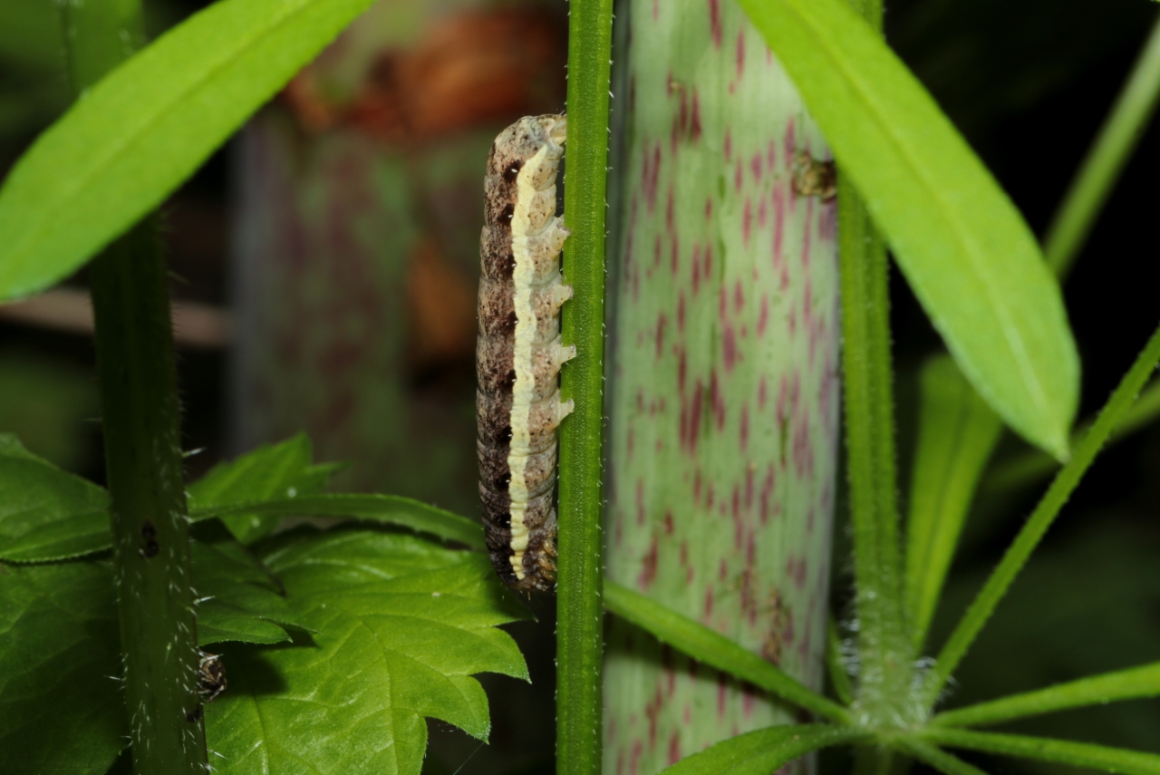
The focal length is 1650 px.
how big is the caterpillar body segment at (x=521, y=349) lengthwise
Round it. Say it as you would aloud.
three centimetres

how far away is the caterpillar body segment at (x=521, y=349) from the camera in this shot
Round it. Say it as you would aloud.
eleven centimetres

